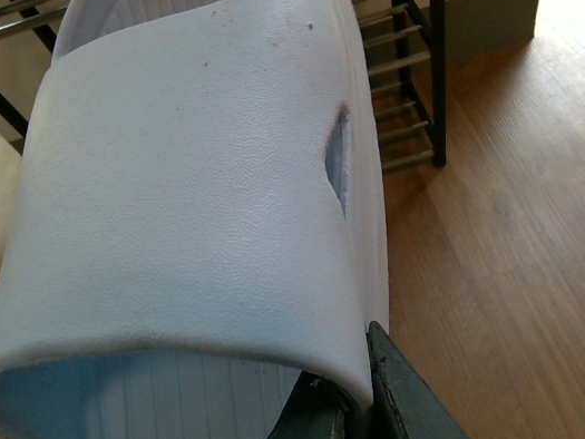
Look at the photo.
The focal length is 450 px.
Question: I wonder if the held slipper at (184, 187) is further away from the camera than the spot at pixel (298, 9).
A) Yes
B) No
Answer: B

